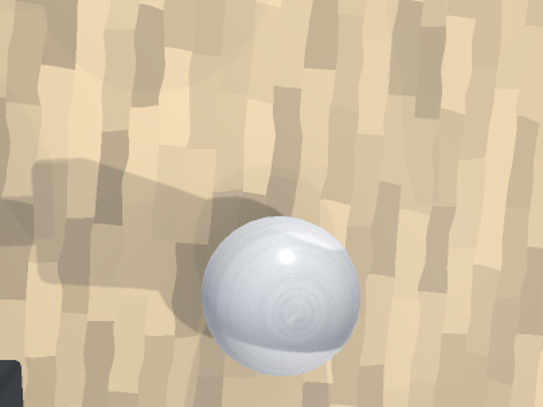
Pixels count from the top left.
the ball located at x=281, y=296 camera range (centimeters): 15.1
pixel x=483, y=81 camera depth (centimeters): 20.2
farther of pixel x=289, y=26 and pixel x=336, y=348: pixel x=289, y=26
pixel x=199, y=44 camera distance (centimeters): 18.5
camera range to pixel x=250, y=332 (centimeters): 15.3
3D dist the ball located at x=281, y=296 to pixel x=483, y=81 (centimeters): 10.1
